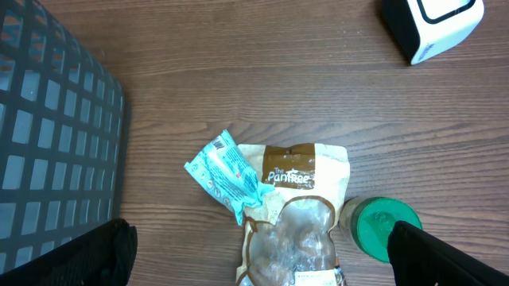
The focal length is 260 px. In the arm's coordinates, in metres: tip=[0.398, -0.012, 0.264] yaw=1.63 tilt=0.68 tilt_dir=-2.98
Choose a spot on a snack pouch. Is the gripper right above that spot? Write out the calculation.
Snack pouch: at (289, 250)
Spot straight below the gripper: (268, 211)
Offset right in the picture ≈ 0.025 m
Offset up in the picture ≈ -0.047 m
Picture right, in the arm's axes = (cos(yaw), sin(yaw)) = (cos(1.63), sin(1.63)) = (-0.059, 0.998)
Picture up, in the arm's axes = (-sin(yaw), cos(yaw)) = (-0.998, -0.059)
Move = offset right × picture right + offset up × picture up = 0.025 × (-0.059, 0.998) + (-0.047) × (-0.998, -0.059) = (0.045, 0.028) m
Goal = tip + move = (0.398, -0.012) + (0.045, 0.028) = (0.443, 0.016) m
Distance to move = √(0.045² + 0.028²) = 0.053 m
Lined up (within 0.02 m)? 0.053 ≥ 0.02, so no
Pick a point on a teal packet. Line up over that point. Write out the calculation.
Teal packet: at (219, 169)
Spot straight below the gripper: (268, 211)
Offset right in the picture ≈ -0.062 m
Offset up in the picture ≈ 0.052 m
Picture right, in the arm's axes = (cos(yaw), sin(yaw)) = (cos(1.63), sin(1.63)) = (-0.059, 0.998)
Picture up, in the arm's axes = (-sin(yaw), cos(yaw)) = (-0.998, -0.059)
Move = offset right × picture right + offset up × picture up = -0.062 × (-0.059, 0.998) + 0.052 × (-0.998, -0.059) = (-0.048, -0.065) m
Goal = tip + move = (0.398, -0.012) + (-0.048, -0.065) = (0.350, -0.077) m
Distance to move = √((-0.048)² + (-0.065)²) = 0.081 m
Lined up to begin with (within 0.02 m)? 0.081 ≥ 0.02, so no
